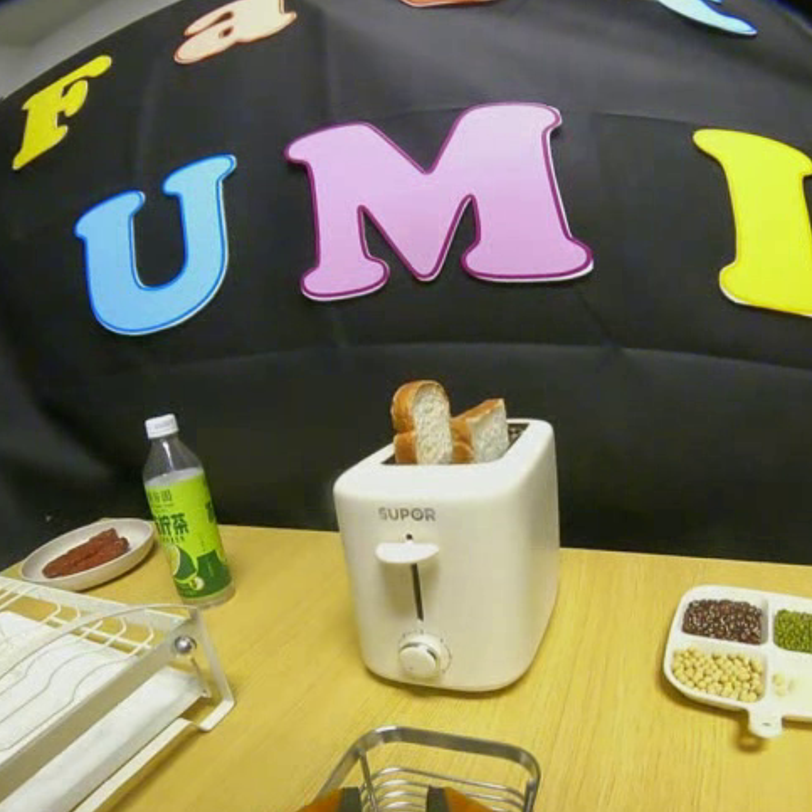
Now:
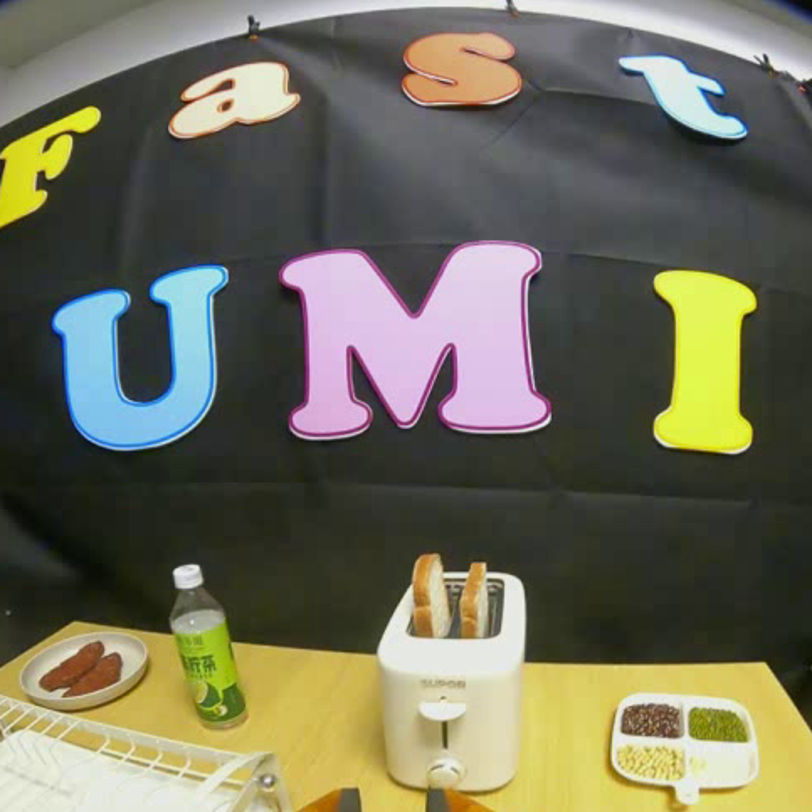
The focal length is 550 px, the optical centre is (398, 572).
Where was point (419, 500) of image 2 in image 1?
[447, 358]
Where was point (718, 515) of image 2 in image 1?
[809, 387]
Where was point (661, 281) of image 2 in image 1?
[701, 137]
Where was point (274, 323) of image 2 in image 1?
[284, 197]
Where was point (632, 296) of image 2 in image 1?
[671, 152]
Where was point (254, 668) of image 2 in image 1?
[260, 550]
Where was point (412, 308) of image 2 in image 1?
[425, 166]
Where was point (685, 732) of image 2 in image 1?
[768, 638]
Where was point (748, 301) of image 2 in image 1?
[806, 165]
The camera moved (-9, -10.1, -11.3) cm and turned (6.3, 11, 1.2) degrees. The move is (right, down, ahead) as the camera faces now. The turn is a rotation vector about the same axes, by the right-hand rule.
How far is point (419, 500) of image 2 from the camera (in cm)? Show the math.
Same point in image 1: (447, 358)
Lens distortion: too large to triangulate
Depth ≈ 72.2 cm
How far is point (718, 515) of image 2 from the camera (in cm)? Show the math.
Same point in image 1: (809, 387)
Lens distortion: too large to triangulate
Depth ≈ 69.0 cm
